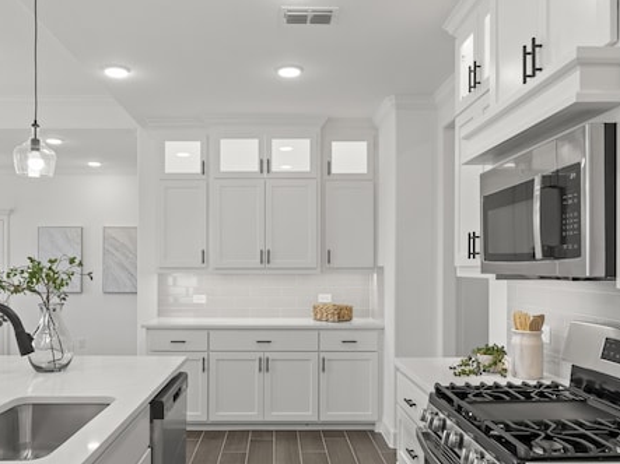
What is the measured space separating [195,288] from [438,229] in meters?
2.20

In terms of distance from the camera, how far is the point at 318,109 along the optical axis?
4.51 meters

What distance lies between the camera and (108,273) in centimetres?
701

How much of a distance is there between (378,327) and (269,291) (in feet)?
3.55

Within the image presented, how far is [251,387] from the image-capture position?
4.42 metres

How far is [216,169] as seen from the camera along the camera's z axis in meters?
4.68

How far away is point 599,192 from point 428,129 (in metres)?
2.79

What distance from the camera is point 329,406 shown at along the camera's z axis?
4.47m

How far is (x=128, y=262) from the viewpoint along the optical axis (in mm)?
7013

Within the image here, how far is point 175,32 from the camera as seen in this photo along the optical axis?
2.93 meters

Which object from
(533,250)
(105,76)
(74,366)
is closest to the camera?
(533,250)

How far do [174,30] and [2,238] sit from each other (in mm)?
5261

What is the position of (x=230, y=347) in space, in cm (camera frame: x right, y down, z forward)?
(-65, 93, 443)

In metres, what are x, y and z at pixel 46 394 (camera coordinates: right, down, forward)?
(-0.92, 0.57, 1.88)

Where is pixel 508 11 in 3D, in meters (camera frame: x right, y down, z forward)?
(0.71, -0.79, 2.08)

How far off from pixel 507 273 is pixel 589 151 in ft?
2.12

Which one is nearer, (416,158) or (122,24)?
(122,24)

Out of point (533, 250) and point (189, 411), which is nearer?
point (533, 250)

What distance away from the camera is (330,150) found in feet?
16.1

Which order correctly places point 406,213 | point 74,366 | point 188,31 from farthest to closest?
1. point 406,213
2. point 188,31
3. point 74,366

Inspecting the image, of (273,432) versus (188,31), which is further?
(273,432)

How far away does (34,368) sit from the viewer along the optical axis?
226cm

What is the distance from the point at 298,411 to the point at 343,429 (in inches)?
16.2
